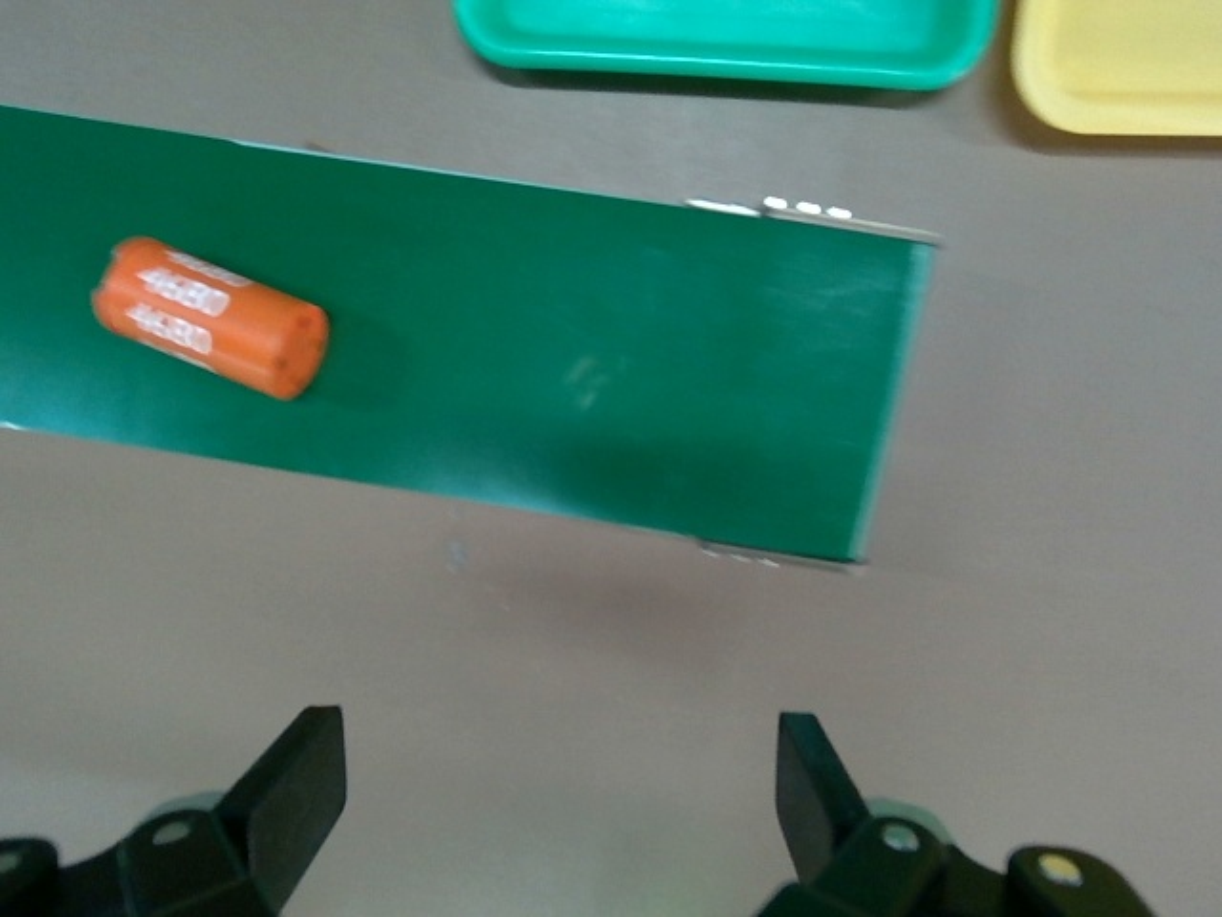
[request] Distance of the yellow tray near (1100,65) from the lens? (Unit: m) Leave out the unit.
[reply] 0.358
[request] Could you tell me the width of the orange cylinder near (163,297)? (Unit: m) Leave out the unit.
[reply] 0.043
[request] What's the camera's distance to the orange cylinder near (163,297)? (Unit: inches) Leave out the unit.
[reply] 12.4
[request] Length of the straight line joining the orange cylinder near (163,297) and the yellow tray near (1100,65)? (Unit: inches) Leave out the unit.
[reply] 17.8
